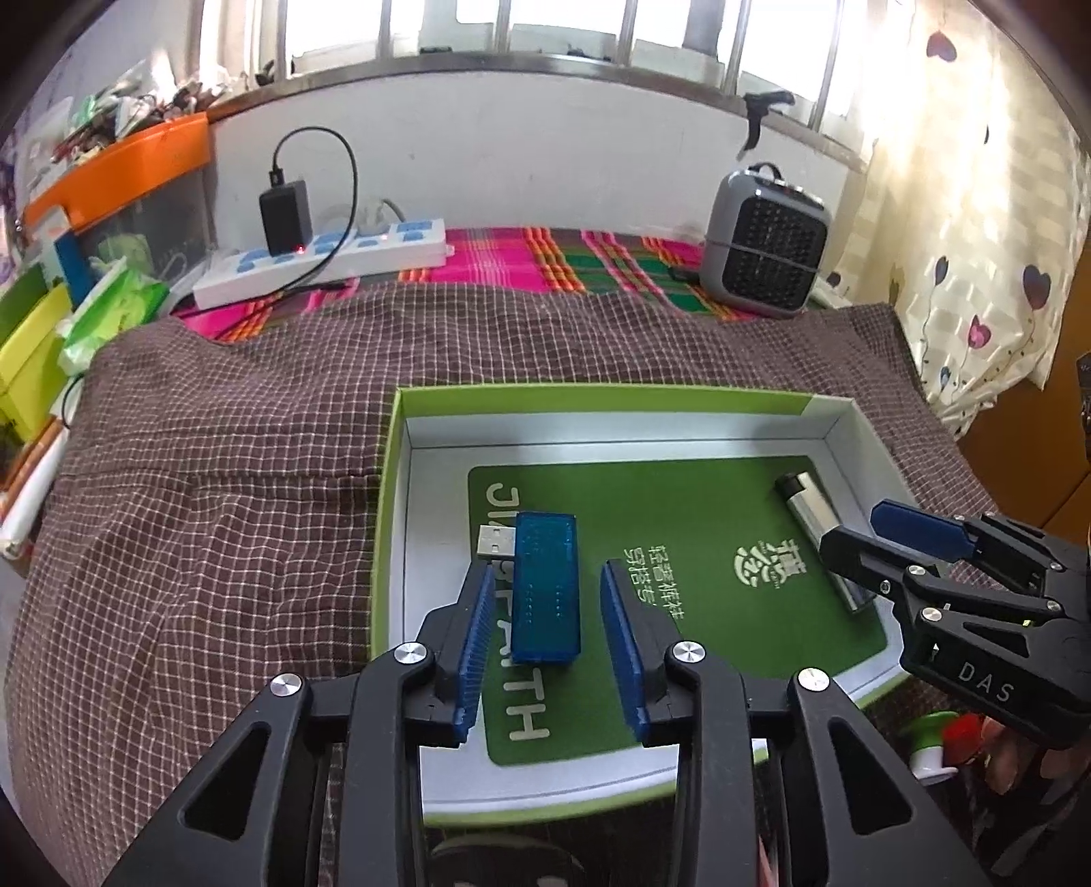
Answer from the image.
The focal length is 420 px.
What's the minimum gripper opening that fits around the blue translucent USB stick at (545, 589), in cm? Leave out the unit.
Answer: 2.2
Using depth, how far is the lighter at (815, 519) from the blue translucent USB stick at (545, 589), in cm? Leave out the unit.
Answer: 13.4
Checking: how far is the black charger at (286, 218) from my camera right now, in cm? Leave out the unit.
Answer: 27.4
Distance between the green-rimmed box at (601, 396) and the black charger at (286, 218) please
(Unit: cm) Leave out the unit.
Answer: 33.2
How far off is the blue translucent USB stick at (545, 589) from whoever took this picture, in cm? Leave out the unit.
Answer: 13.0
